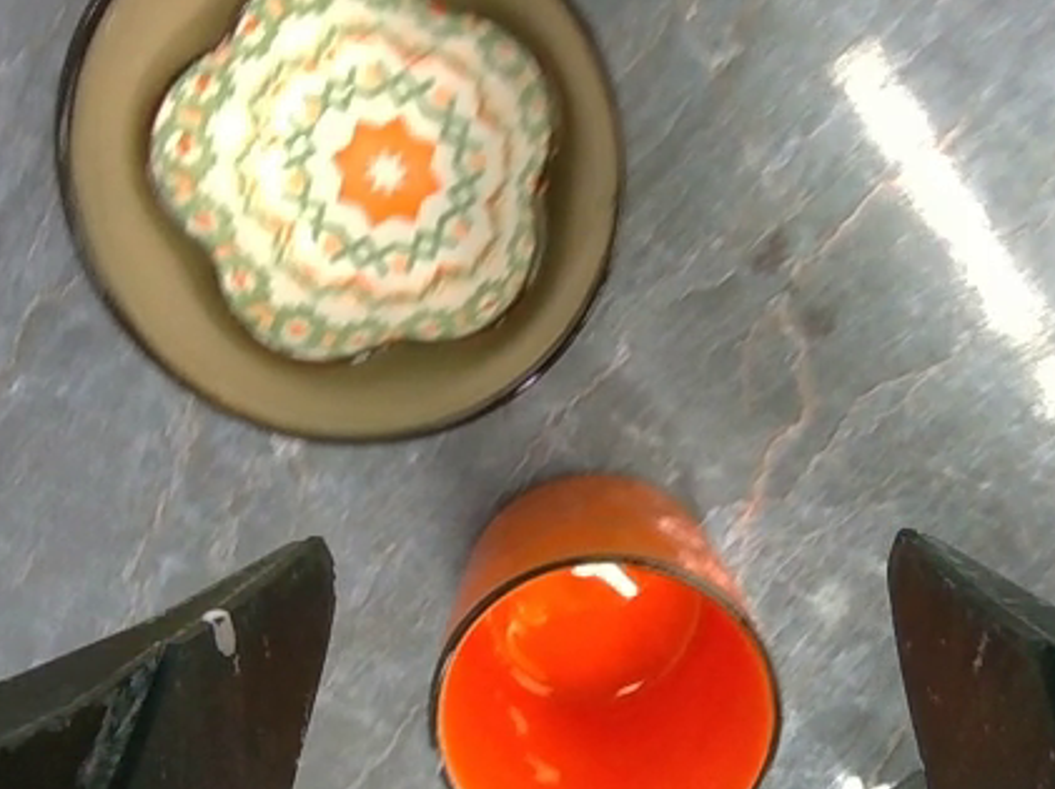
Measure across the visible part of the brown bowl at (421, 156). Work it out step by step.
Real size ≈ 12.9 cm
Endpoints: (58, 156), (622, 156)
Size in pixels = 622 − 58 = 564 px
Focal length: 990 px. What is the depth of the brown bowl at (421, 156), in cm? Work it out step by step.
Distance from the camera = focal length × real size ÷ size in pixels = 990 × 12.9 ÷ 564 = 22.6 cm
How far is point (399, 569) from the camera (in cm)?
31.9
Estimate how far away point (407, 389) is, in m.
0.247
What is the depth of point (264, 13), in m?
0.237
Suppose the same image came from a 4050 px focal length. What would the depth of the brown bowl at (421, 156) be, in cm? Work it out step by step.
Distance from the camera = focal length × real size ÷ size in pixels = 4050 × 12.9 ÷ 564 = 92.6 cm
